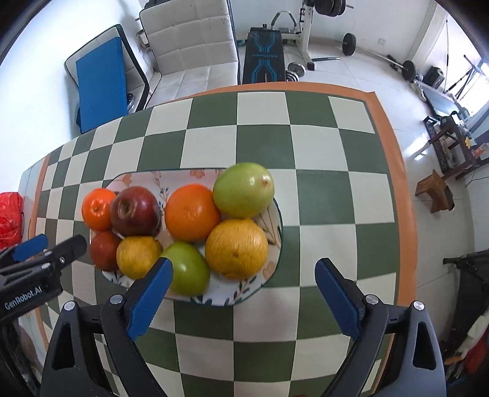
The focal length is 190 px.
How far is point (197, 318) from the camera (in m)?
0.206
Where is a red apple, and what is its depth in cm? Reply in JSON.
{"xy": [134, 210], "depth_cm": 18.2}
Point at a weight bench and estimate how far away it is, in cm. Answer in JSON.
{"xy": [264, 55], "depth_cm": 104.0}
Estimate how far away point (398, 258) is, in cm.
19.8
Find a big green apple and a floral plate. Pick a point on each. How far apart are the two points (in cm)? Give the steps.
Big green apple: pixel (242, 189), depth ≈ 16.7 cm
Floral plate: pixel (134, 180), depth ≈ 23.4 cm
Difference in the image plane ≈ 15.5 cm
Depth difference = 23.4 - 16.7 = 6.7 cm
Total distance = √(difference in the image plane² + depth difference²) = √(15.5² + 6.7²) = 16.9 cm
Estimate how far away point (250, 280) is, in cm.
19.5
